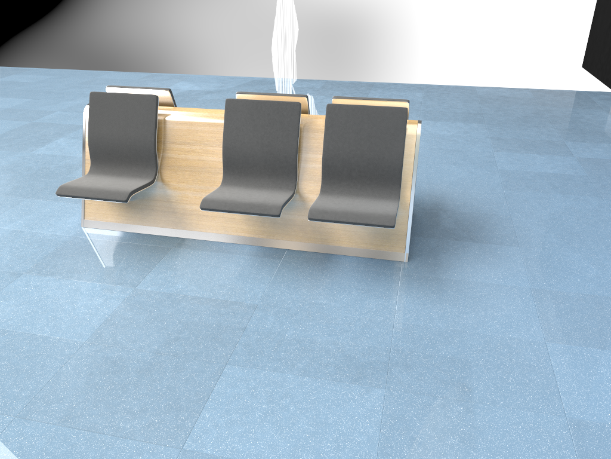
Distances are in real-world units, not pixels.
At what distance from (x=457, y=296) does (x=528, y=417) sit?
0.88m

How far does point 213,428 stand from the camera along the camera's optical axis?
2128 millimetres

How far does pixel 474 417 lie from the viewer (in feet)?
7.14

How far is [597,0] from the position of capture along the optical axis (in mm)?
8625

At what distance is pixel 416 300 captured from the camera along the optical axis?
292 cm

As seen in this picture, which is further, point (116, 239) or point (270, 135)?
point (116, 239)

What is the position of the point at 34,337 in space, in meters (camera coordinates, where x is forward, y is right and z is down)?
(2.65, -1.35, 0.54)

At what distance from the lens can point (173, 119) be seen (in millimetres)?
3511

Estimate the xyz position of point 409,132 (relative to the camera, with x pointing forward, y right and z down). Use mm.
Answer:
(3204, 627, -583)

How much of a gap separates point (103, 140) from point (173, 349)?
5.57 ft

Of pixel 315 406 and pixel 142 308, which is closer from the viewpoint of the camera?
pixel 315 406

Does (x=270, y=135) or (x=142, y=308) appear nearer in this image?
(x=142, y=308)

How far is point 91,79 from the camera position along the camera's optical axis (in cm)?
840

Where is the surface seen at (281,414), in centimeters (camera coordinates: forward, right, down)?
(219, -10, 77)

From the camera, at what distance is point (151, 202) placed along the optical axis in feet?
11.9

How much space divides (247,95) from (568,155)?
3288 mm

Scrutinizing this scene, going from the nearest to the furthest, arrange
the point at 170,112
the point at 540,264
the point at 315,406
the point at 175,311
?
the point at 315,406 → the point at 175,311 → the point at 540,264 → the point at 170,112

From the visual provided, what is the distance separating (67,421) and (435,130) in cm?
474

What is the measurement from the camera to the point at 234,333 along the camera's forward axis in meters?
2.67

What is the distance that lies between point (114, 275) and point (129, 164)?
818 millimetres

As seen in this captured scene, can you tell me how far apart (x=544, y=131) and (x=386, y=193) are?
3.39 metres

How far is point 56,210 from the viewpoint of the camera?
3990mm

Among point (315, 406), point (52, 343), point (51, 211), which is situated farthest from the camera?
point (51, 211)
